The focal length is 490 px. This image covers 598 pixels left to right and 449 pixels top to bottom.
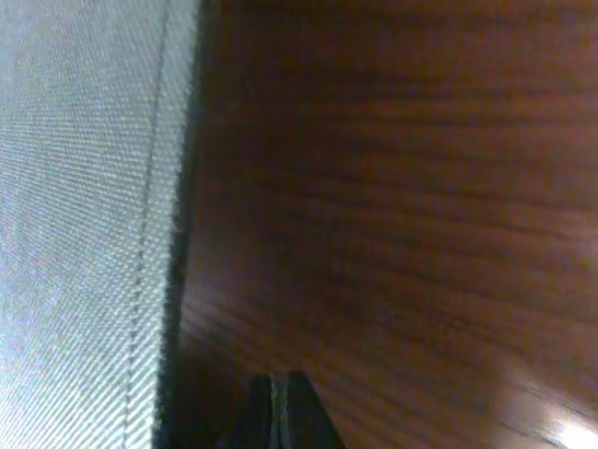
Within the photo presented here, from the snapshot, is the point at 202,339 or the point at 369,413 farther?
the point at 202,339

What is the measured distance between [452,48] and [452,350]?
0.183ft

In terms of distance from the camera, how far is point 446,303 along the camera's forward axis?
0.313 ft

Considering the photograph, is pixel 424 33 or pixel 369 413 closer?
pixel 424 33

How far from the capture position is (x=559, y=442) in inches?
3.33

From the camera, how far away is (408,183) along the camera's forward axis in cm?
9.7

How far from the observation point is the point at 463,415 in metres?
0.097

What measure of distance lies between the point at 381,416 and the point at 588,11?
0.088 metres

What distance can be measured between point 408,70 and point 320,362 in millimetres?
73

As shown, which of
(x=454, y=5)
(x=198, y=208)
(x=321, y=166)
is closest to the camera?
(x=454, y=5)

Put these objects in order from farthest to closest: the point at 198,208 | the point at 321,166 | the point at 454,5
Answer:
the point at 198,208 → the point at 321,166 → the point at 454,5

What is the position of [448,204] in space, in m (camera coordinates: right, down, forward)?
(0.027, -0.004, 0.092)

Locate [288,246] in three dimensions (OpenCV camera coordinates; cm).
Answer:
(-0.3, 0.6, 12.5)

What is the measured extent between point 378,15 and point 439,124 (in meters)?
0.025

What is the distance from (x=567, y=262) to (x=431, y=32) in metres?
0.045

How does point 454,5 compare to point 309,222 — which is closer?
point 454,5

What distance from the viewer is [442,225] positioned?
0.093 metres

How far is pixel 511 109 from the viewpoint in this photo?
81 mm

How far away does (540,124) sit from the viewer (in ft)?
0.257

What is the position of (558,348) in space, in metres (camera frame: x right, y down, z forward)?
(0.042, 0.020, 0.082)

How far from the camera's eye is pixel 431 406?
10.2 cm

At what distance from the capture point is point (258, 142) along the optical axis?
0.416 feet

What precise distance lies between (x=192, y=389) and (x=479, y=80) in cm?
14.4
